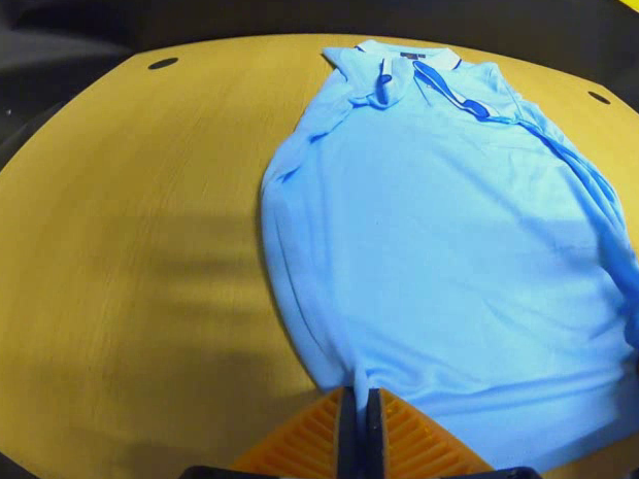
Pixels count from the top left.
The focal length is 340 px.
- Give a pixel on the light blue shirt, and its distance along the optical axis in cm.
- 448,250, 19.2 centimetres
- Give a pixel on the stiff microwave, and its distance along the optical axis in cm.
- I don't see any stiff microwave in this image.
- Using depth, how far is point 537,441 from point 590,415? Tell me briefly.
- distance from point 537,441 to point 590,415 is roughly 4.0 centimetres
